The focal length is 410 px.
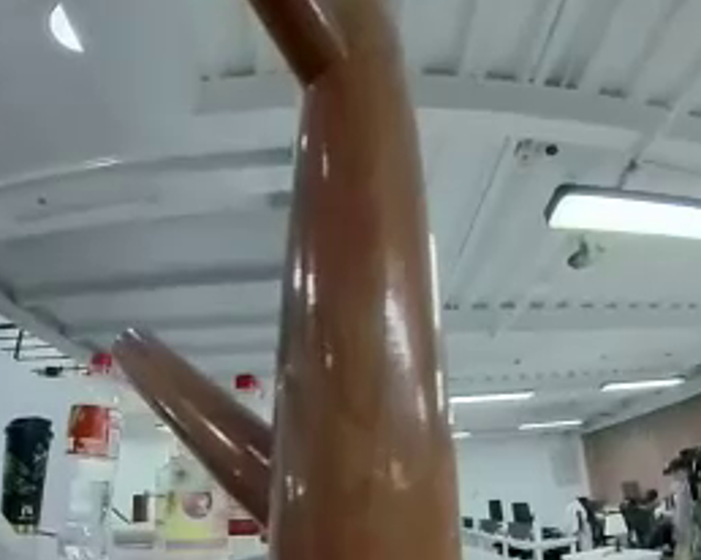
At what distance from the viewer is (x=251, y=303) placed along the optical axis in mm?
733

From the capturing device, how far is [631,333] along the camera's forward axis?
3553mm

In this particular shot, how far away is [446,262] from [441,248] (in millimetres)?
174

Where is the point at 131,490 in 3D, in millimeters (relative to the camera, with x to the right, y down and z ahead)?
(-2776, 2531, 4298)

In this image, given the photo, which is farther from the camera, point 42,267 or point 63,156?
point 63,156

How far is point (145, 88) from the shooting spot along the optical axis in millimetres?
1429

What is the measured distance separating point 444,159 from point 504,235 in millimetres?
797

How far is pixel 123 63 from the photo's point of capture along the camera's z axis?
132.5 centimetres

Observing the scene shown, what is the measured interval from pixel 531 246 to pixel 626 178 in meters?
0.984

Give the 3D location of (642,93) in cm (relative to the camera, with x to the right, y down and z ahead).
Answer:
(120.7, -83.4, 148.2)

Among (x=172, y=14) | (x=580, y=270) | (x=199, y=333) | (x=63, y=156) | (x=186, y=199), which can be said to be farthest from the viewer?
(x=580, y=270)

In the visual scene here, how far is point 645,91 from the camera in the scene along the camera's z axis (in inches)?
57.85

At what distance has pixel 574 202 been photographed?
5.126ft

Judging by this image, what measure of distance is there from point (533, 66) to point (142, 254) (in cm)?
152.2

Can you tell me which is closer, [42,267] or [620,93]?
[42,267]

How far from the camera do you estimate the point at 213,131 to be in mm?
1435

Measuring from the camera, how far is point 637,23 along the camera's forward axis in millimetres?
1218

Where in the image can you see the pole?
(362, 433)
